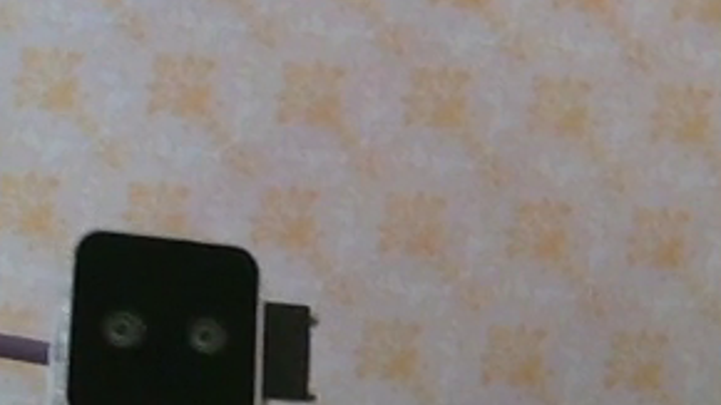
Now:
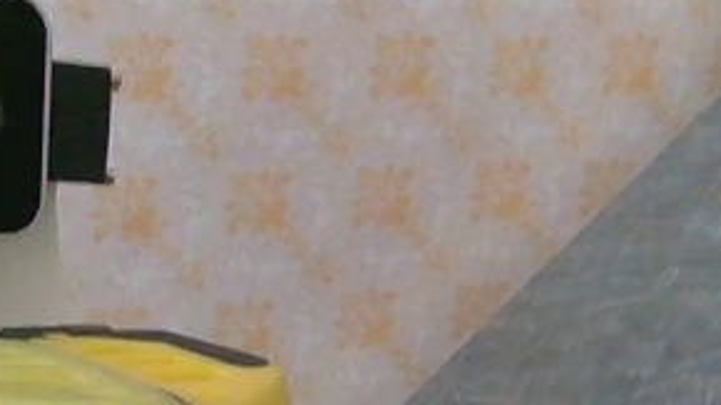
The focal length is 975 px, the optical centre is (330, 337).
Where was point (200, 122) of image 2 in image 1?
[440, 402]
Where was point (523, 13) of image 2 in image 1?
out of view
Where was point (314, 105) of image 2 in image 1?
[549, 392]
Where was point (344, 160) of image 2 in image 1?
out of view
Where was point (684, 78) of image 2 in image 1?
out of view
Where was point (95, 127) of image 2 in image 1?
moved
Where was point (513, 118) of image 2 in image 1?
out of view
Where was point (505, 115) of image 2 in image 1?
out of view
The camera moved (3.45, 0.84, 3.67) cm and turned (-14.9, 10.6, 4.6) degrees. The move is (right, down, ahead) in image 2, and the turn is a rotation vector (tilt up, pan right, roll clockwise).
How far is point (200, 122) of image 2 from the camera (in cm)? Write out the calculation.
Same point in image 1: (440, 402)
Lens distortion: small
Without the rotation = (440, 402) rotated by (14.9, -10.6, -4.6) degrees = (253, 144)
Disparity in x = 253 - 200 = 53 px
Pixels from centre = 253 - 330 = -77 px
Depth = (focal length * move right - pixels from centre * move ahead) / disparity = (975 * 3.45 - (-77) * 3.67) / 53 = (3363.75 - (-282.59)) / 53 = 3646.34 / 53 = 68.8 cm
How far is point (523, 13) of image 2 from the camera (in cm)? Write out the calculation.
Same point in image 1: out of view, so can't triangulate
Depth ~ 71.7 cm
